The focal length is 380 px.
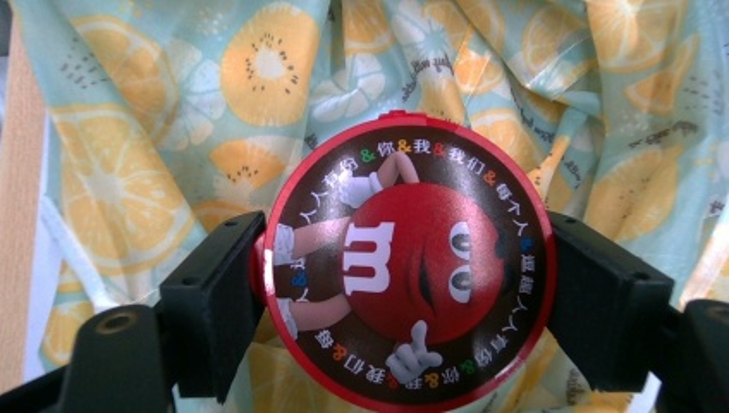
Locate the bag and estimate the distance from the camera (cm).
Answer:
(129, 172), 11.3 cm

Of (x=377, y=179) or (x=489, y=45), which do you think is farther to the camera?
(x=489, y=45)

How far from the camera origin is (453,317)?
80 mm

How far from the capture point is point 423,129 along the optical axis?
8.0 cm

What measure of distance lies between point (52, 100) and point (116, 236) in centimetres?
4.2

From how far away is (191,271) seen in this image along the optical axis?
69 mm

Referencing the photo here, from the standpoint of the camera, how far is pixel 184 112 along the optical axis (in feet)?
0.489

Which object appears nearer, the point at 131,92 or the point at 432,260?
the point at 432,260

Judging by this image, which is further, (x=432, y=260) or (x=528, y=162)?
(x=528, y=162)

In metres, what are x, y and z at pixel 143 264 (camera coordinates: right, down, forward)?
(-0.067, 0.018, 0.112)

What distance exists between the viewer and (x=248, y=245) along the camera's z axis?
0.275 ft

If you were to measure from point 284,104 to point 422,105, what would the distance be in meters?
0.062

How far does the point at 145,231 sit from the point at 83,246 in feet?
0.063

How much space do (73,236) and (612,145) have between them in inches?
8.07

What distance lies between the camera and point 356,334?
0.080 meters

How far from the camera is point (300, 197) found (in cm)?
7.9

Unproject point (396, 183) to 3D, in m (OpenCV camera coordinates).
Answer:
(0.007, -0.005, 0.080)

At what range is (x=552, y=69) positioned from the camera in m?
0.165
